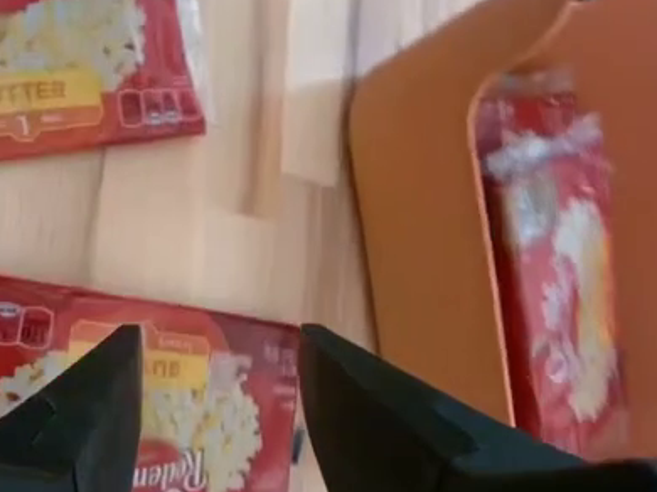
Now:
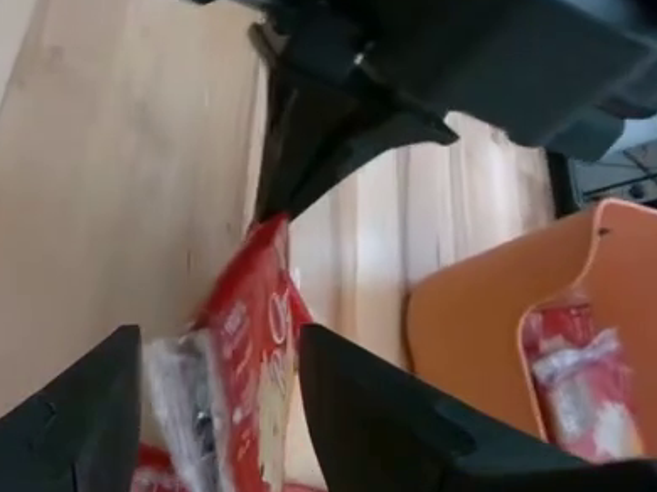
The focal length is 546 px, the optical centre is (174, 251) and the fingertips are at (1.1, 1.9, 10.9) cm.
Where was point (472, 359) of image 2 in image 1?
[417, 158]
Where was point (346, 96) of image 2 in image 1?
out of view
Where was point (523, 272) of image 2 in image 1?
[483, 38]
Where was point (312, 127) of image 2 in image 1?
out of view
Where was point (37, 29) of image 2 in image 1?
out of view
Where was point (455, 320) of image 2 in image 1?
[401, 114]
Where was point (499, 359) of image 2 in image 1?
[446, 154]
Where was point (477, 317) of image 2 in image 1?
[426, 105]
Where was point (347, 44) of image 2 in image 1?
out of view
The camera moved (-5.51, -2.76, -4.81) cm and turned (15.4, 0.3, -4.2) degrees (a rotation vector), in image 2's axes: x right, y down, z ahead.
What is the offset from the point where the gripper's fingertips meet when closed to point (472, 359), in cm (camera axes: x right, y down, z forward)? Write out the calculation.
Match in image 1: (417, 158)
Lens distortion: small
With the camera's turn undone = (417, 158) rotated by (-15.4, -0.3, 4.2) degrees = (413, 324)
Parallax in x = 413 − 472 = -59 px
Pixels from centre = 413 − 174 = 239 px
Depth = (focal length × move right − pixels from centre × move ahead) ÷ parallax = (546 × (-5.51) − 239 × (-4.81)) ÷ (-59) = (-3008.46 − (-1149.59)) ÷ (-59) = -1858.87 ÷ (-59) = 31.5 cm
Right of the camera ≈ 17.4 cm
Down from the camera ≈ 6.3 cm
From the fingertips = (right, down, depth) − fingertips = (17.4, 6.3, 31.5) − (1.1, 1.9, 10.9) = (16.3, 4.4, 20.6) cm
If I closed now, would that point be between the fingertips? no
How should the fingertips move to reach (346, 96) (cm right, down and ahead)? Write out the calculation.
Match in image 1: out of view, so can't triangulate
Depth by eye ≈ 19.2 cm
Right of the camera = (x − centre x) × depth ÷ focal length = (346 − 174) × 19.2 ÷ 546 = 6.0 cm
Down from the camera = (y − centre y) × depth ÷ focal length = (96 − 251) × 19.2 ÷ 546 = -5.5 cm
From the fingertips = (right, down, depth) − fingertips = (6.0, -5.5, 19.2) − (1.1, 1.9, 10.9) = (4.9, -7.4, 8.3) cm
If I closed now, would that point be between the fingertips? no
